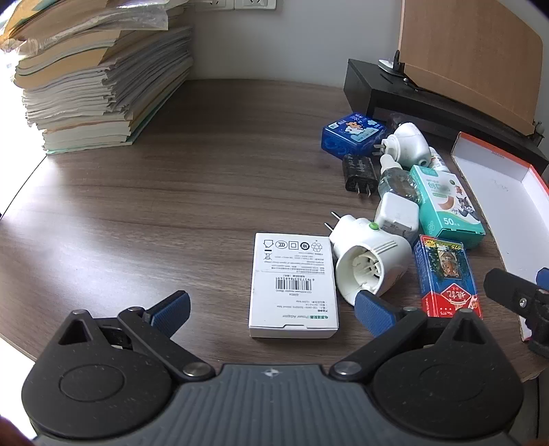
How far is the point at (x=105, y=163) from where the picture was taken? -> 29.5cm
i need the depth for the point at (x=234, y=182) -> 27.3cm
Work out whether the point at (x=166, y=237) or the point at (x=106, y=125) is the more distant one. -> the point at (x=106, y=125)
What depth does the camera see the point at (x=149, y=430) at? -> 3.6cm
